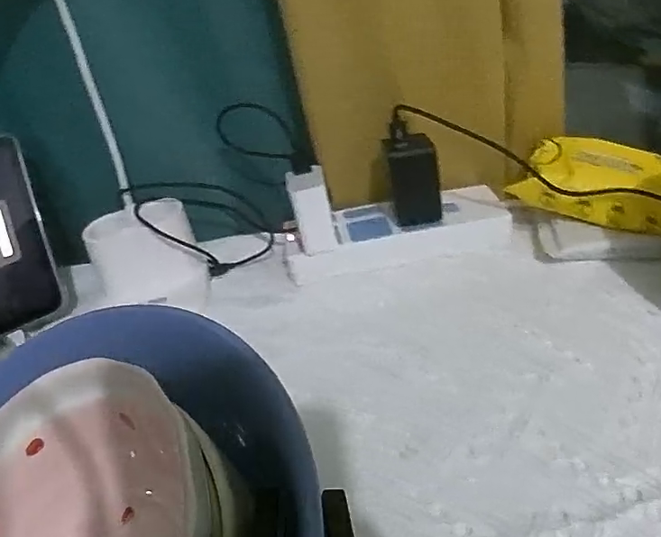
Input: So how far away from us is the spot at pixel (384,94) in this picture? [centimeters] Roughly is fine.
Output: 44
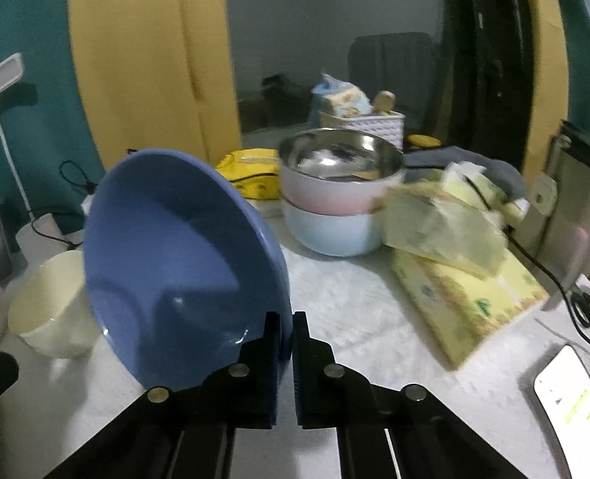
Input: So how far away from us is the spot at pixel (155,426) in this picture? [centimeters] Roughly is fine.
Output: 5
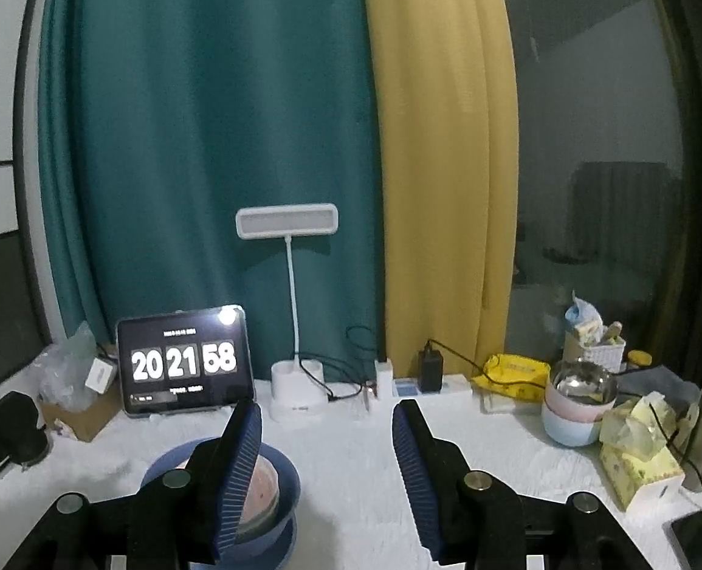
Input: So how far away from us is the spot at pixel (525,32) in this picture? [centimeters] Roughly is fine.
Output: 75
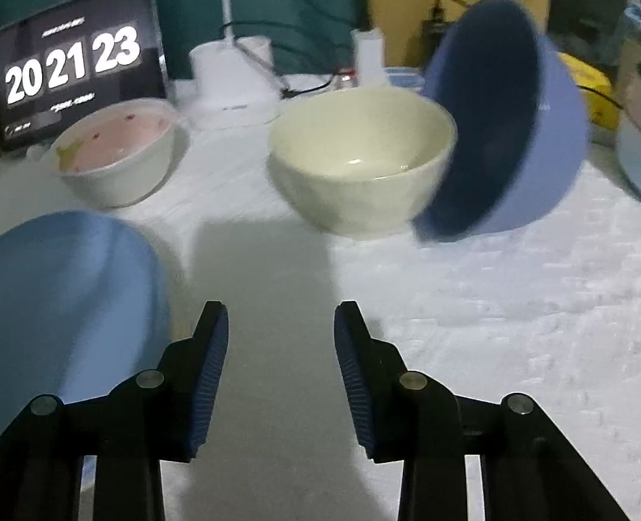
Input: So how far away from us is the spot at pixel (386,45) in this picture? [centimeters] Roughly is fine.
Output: 37
